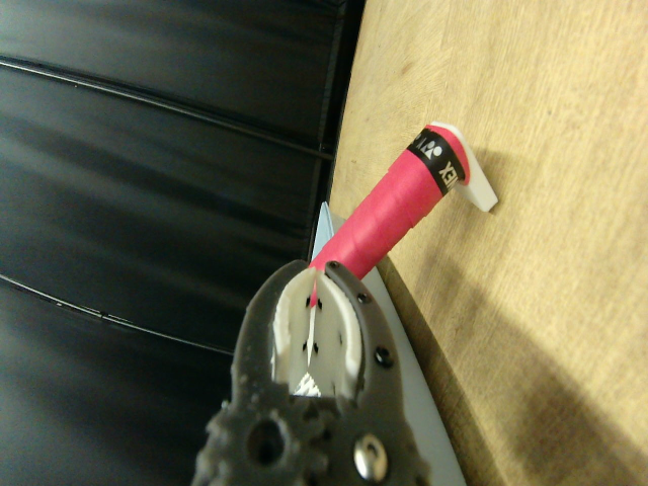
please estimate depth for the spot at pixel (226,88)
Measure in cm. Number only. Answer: 71.5
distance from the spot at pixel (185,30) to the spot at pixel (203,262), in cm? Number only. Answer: 56.2
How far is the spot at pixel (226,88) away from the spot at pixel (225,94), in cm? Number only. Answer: 1.4
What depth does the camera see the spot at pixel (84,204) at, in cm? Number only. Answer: 76.0
